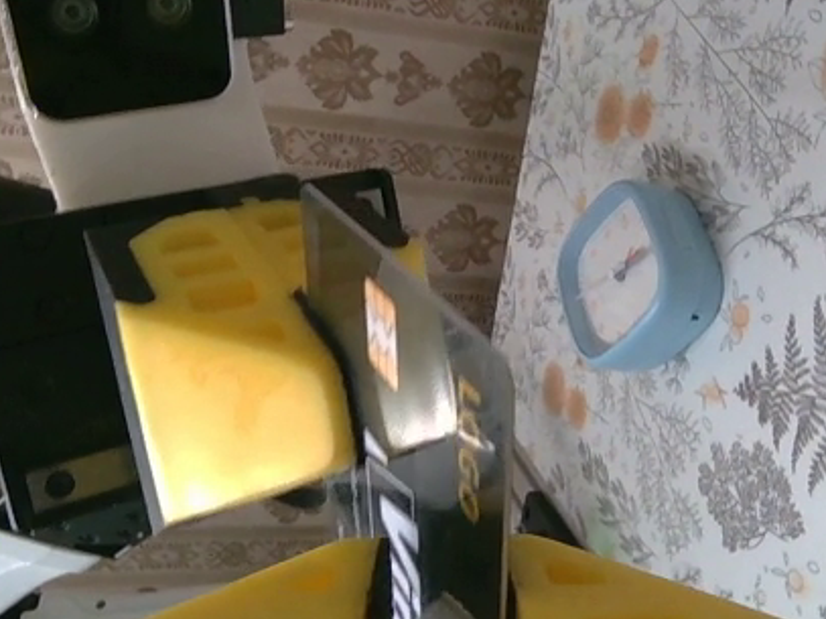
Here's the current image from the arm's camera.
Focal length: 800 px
> Trading the positions of the small blue clock @ column 642, row 270 and the dark credit card @ column 431, row 374, which of them, the dark credit card @ column 431, row 374 or the small blue clock @ column 642, row 270, moves to the left?
the small blue clock
> If a cover slid in from the right edge of the image, would the dark credit card @ column 431, row 374 be hidden before or after the small blue clock @ column 642, row 270?
after
> If an editor dragged the two together until they overlapped, respecting occlusion by depth, which of the small blue clock @ column 642, row 270 or the dark credit card @ column 431, row 374 would stay fully visible?
the dark credit card
